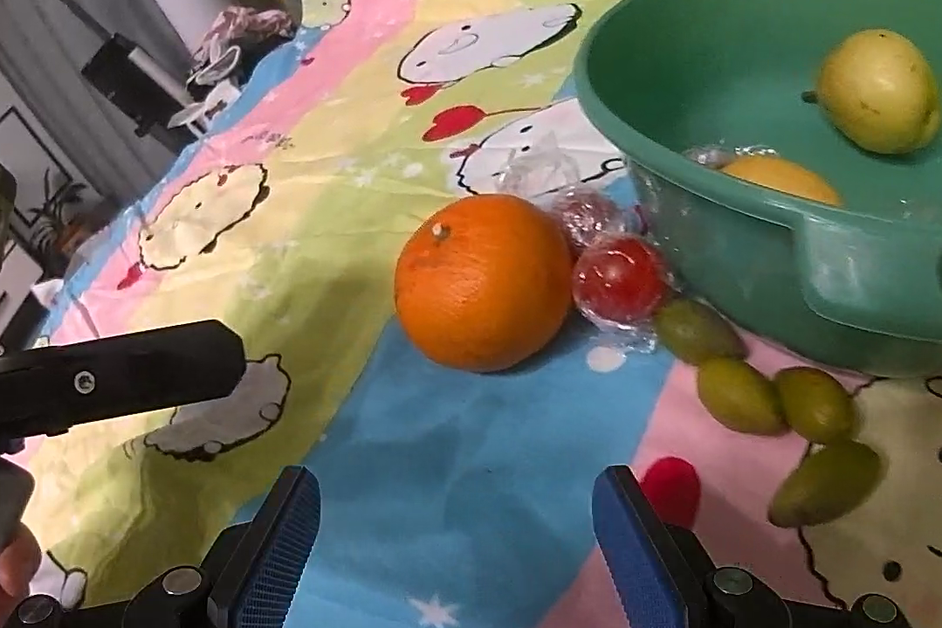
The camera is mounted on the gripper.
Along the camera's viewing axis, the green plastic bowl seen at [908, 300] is 2.9 inches out.
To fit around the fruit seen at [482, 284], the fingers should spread 2.3 inches.
